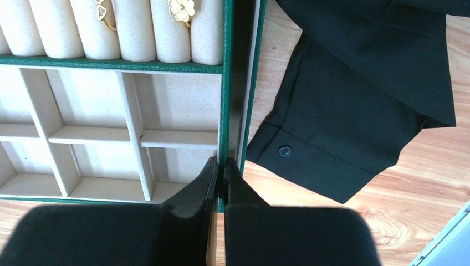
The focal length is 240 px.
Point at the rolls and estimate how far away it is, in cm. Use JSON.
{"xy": [136, 33], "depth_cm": 11.1}
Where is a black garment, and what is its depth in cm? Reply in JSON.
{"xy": [354, 110], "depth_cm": 19.6}
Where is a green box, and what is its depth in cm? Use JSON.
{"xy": [226, 66], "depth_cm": 10.8}
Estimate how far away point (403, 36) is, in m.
0.154
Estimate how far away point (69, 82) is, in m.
0.149
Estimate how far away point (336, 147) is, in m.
0.213
